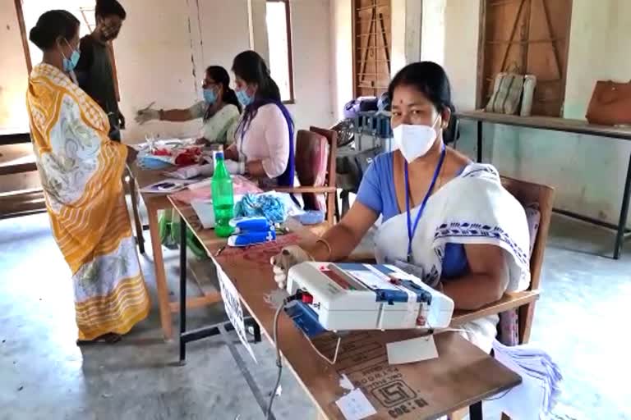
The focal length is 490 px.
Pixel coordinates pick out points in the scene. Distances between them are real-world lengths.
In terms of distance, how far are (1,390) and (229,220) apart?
1395mm

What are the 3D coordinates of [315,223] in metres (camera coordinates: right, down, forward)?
(0.00, 0.04, 1.61)

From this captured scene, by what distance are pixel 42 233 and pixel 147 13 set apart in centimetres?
306

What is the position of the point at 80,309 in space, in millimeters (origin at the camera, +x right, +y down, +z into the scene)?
(-1084, 460, 2273)

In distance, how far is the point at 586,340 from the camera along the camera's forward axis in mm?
2256

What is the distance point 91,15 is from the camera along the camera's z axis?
18.1 feet

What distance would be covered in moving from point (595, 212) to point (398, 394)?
12.2 feet

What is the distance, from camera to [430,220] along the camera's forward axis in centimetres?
124

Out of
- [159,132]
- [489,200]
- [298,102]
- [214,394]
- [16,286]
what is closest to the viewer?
[489,200]

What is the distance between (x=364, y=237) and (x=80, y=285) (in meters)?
1.43

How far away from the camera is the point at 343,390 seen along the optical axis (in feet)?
2.58

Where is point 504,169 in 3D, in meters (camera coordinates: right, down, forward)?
(1.81, -0.39, 4.75)

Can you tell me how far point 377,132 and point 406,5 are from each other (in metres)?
2.11

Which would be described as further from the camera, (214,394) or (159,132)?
(159,132)

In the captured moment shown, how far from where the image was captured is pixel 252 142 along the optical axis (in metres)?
2.56

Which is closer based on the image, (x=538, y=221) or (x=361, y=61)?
(x=538, y=221)

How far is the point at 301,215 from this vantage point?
5.45 ft

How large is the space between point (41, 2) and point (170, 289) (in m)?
4.22

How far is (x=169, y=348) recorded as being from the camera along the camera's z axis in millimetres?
2316

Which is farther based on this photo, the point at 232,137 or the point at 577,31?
the point at 577,31

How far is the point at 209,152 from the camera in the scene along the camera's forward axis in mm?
2732

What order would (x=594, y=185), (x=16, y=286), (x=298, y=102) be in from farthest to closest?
1. (x=298, y=102)
2. (x=594, y=185)
3. (x=16, y=286)

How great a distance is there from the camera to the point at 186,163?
8.39 ft
